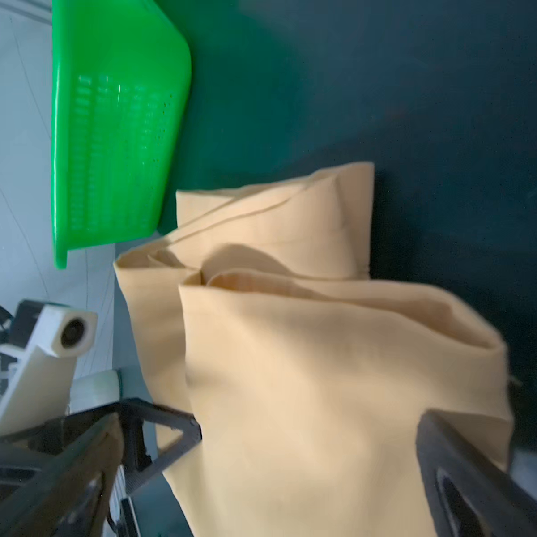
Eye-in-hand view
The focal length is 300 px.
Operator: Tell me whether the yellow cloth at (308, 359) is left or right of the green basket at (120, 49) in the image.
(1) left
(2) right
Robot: (2)
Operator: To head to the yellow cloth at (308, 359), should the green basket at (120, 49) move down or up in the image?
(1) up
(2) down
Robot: (2)
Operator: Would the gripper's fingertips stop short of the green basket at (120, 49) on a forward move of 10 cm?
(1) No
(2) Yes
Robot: (2)
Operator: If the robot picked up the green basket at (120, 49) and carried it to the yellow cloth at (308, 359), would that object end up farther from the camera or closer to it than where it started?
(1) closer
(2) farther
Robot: (1)
